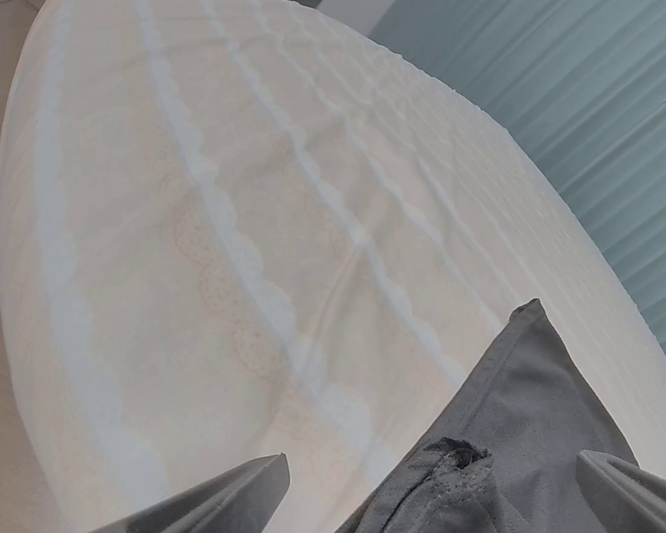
How far are pixel 369,416 and pixel 239,409 from each other, in meters? Just about 0.055 meters.
closer to camera: pixel 371,345 or pixel 369,416? That's pixel 369,416.
How much further from the camera does pixel 438,262 appear to be than pixel 423,367, in meters? Around 0.070 meters deeper.
Estimate the camera's range to pixel 239,409. Answer in meters. Its depth is about 0.110 meters.
What's the distance to pixel 227,401 from the camera position, in meters? Around 0.110 meters.
What's the length of the vector from pixel 227,401 to pixel 371,345, in meters? It comes to 0.073 meters.
